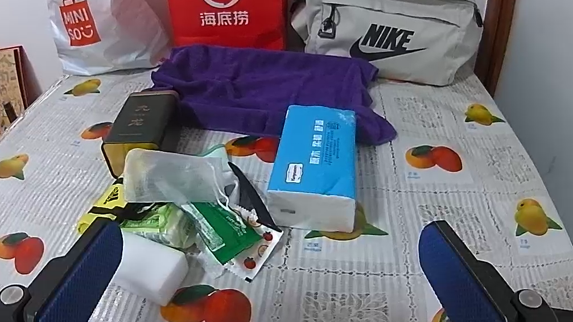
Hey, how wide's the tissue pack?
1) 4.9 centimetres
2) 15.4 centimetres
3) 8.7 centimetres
3
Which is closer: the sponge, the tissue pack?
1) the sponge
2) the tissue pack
1
